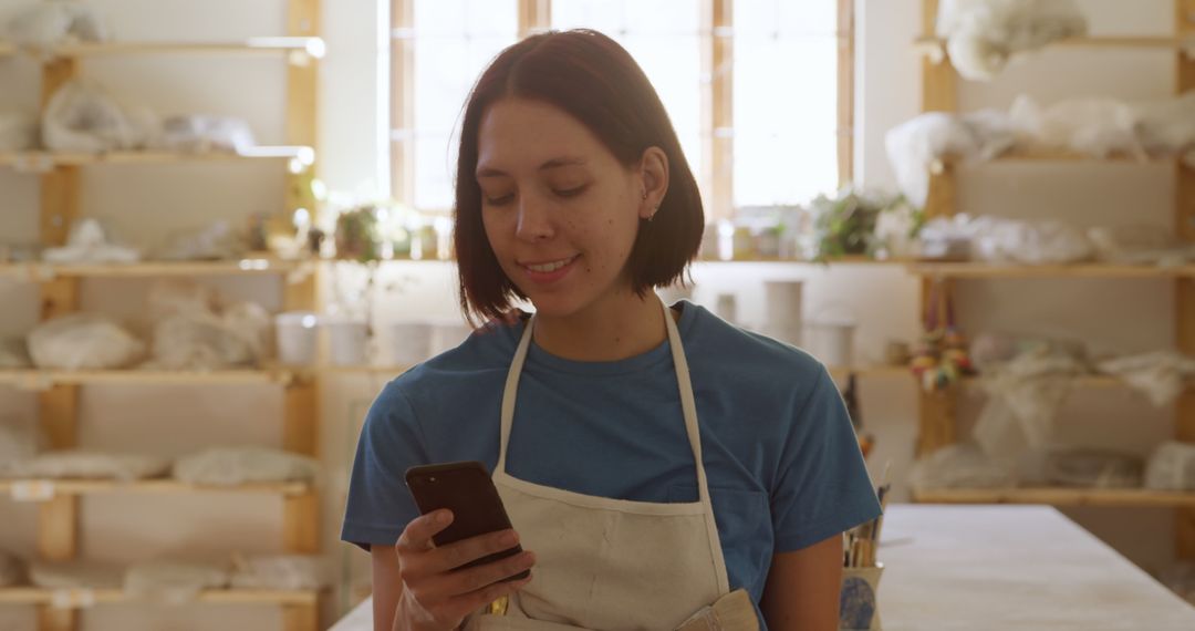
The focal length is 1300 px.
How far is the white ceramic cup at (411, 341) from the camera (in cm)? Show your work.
Edge pixels: (411, 322), (411, 365)
Physical size ≈ 13.4 cm
Size in pixels = 365 - 322 = 43 px
Distance from the camera = focal length × physical size / size in pixels = 1300 × 13.4 / 43 = 405.1 cm
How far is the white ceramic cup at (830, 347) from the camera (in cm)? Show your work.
Edge pixels: (805, 344), (854, 344)
Physical size ≈ 14.9 cm
Size in pixels = 854 - 805 = 49 px
Distance from the camera = focal length × physical size / size in pixels = 1300 × 14.9 / 49 = 395.3 cm
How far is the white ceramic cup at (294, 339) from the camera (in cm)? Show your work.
Edge pixels: (296, 312), (296, 366)
Physical size ≈ 17.0 cm
Size in pixels = 366 - 312 = 54 px
Distance from the camera = focal length × physical size / size in pixels = 1300 × 17.0 / 54 = 409.3 cm
